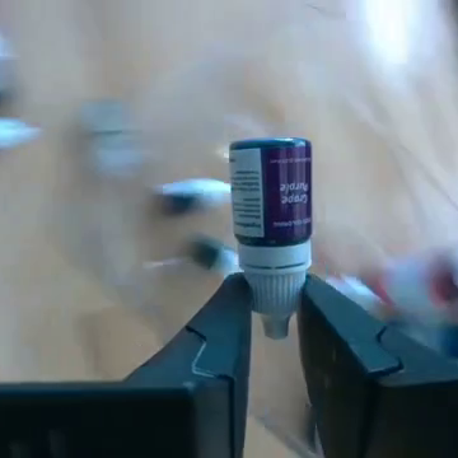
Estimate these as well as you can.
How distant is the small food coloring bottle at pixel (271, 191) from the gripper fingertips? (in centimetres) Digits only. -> 3.2
